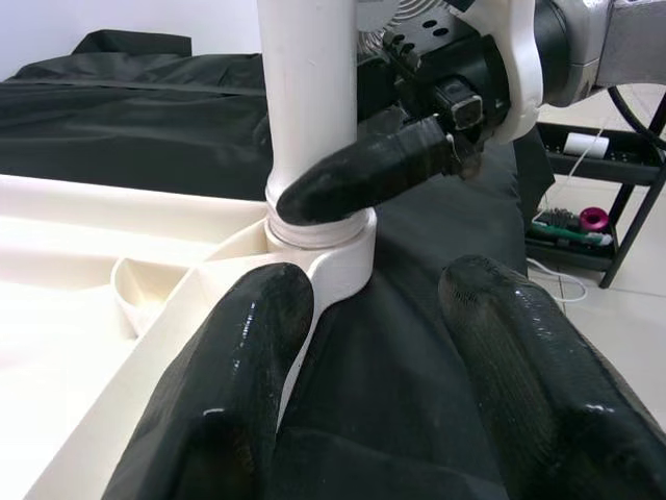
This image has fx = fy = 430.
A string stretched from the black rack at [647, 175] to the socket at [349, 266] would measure 922 mm.
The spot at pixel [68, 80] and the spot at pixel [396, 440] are 535 mm apart.
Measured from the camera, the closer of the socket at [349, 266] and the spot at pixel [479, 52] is the spot at pixel [479, 52].
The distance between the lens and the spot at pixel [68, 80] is 489 mm.
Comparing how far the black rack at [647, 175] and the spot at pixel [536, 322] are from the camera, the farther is the black rack at [647, 175].
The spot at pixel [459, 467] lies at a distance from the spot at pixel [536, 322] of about 114 mm.
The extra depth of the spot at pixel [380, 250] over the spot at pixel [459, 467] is 97 mm.
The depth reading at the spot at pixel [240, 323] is 68 mm.
